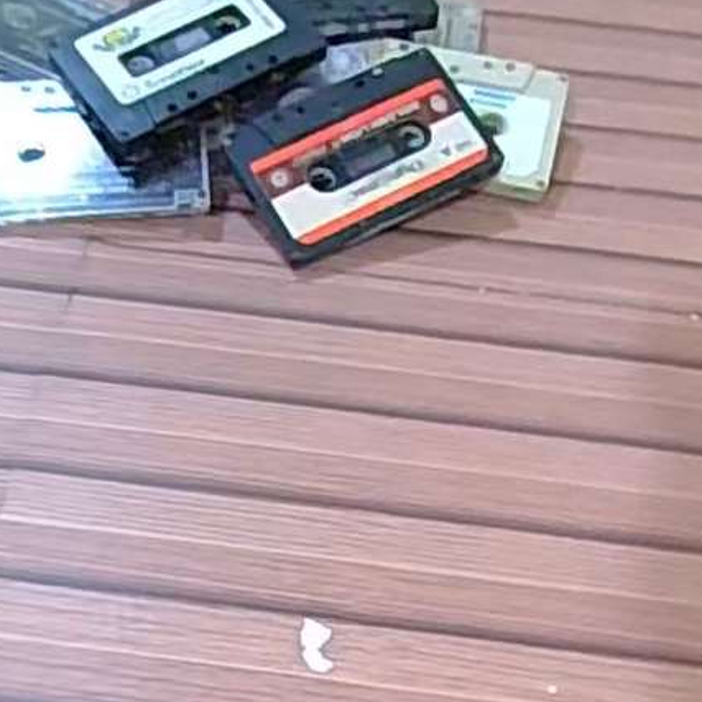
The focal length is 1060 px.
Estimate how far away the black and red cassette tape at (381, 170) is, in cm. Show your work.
Opposite edges: (250, 204), (470, 105)
True span ~ 9.8 cm
Span in the image = sqrt((470 - 250)**2 + (204 - 105)**2) = 241 px
Distance = focal length * true span / span in the image = 1060 * 9.8 / 241 = 43.1 cm
